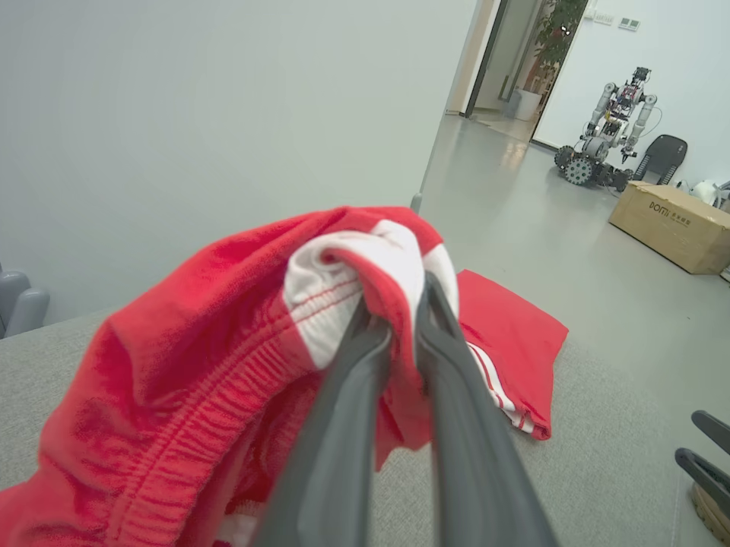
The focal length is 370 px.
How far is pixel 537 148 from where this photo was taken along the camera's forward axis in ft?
10.672

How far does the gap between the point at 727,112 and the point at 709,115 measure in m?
0.114

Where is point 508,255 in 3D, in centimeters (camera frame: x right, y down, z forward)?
(59.6, -7.8, 147.5)

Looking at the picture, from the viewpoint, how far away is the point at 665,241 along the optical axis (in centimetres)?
178.6

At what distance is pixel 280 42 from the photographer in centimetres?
61.7

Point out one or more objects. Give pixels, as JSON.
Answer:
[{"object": "gripped garment", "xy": [192, 365]}]

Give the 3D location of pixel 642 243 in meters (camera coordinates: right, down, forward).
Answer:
(1.541, -0.168, 1.902)

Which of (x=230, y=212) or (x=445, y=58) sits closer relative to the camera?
(x=230, y=212)

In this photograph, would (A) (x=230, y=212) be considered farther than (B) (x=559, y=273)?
No

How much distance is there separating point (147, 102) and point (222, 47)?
0.141m

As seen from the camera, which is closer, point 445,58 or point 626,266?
point 445,58

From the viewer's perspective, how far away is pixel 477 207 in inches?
72.18

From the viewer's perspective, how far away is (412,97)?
898mm

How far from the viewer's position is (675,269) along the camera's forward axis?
1.719m

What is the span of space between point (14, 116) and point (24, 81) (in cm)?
4.4

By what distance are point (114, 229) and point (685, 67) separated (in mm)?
3748

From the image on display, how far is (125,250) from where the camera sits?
0.639m

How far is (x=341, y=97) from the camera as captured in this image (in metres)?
0.758
